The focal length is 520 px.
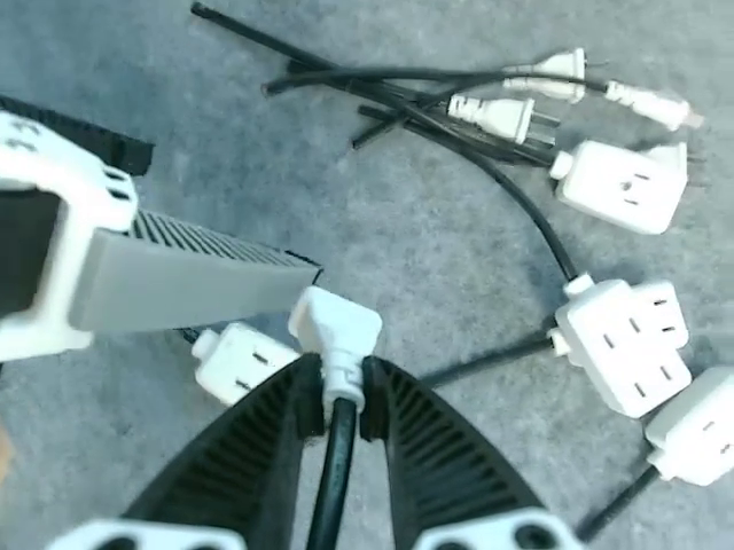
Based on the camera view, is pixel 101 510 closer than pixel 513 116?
Yes

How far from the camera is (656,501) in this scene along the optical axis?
231mm

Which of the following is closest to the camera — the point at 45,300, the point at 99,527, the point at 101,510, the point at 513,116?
the point at 99,527

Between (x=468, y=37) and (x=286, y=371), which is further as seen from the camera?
(x=468, y=37)

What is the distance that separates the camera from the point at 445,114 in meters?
0.248

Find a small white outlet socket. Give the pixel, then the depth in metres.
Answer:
(243, 362), 0.200 metres

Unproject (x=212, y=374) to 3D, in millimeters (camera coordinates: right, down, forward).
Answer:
(-65, 38, 198)

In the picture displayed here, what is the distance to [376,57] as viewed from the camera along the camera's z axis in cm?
25.5

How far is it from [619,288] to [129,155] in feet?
0.619

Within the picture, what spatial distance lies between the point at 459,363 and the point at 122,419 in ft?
0.465

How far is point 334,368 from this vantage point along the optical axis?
126mm

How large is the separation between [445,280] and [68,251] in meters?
0.159

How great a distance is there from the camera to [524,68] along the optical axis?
0.854 feet

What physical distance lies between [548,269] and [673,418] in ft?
0.277

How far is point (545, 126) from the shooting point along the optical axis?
25.2 centimetres

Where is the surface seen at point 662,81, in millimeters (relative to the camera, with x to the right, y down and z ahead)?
(147, -101, 271)

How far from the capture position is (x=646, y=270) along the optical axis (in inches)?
9.85

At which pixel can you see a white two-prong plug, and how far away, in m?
(335, 335), 0.135 m

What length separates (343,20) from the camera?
10.08 inches
